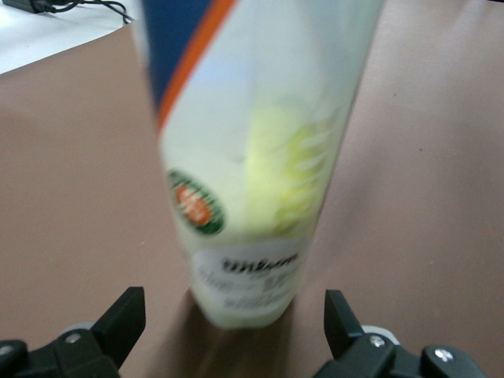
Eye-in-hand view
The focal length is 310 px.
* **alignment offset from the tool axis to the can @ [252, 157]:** 1 cm right, then 8 cm up
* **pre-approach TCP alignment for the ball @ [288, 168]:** 2 cm right, then 8 cm up
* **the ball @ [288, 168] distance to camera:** 10 cm
